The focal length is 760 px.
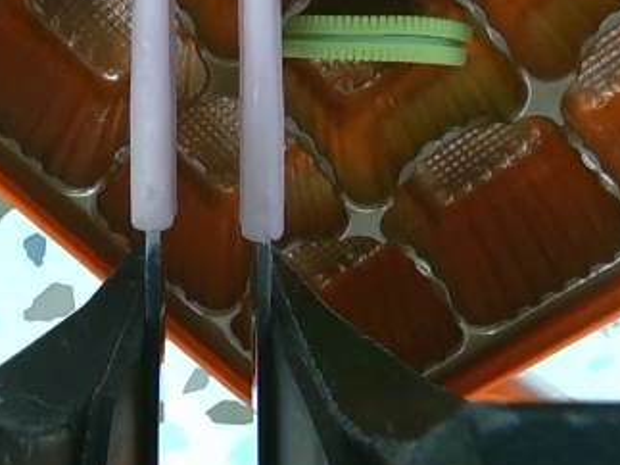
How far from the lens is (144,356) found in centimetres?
11.4

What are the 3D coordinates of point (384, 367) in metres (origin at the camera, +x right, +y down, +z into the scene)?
(0.008, 0.015, 0.088)

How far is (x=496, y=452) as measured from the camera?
0.038 meters

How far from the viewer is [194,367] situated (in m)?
0.251

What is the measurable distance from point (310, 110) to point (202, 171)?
0.138ft

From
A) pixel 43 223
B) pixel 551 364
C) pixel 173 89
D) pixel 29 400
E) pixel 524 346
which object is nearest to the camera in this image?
pixel 29 400

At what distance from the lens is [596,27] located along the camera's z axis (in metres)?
0.151

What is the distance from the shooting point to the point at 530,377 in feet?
0.850

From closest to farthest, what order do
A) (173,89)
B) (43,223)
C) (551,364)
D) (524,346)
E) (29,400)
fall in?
(29,400), (173,89), (43,223), (524,346), (551,364)

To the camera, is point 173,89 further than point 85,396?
Yes

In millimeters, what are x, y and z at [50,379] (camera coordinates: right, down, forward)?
(-27, 16, 79)

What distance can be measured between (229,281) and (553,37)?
0.088 m

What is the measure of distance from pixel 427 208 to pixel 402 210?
1.9cm

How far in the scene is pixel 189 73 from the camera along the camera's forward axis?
15.9 cm

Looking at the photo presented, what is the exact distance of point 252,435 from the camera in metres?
0.269

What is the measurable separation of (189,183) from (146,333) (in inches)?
3.46

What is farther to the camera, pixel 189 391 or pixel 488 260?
pixel 189 391

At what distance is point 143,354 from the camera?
0.354 ft

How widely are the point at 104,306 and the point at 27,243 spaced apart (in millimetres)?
128

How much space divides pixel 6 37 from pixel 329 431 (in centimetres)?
13.6

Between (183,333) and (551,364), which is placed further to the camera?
(551,364)

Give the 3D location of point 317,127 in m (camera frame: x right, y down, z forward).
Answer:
(0.001, -0.024, 0.173)

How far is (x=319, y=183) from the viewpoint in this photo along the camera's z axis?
174 mm
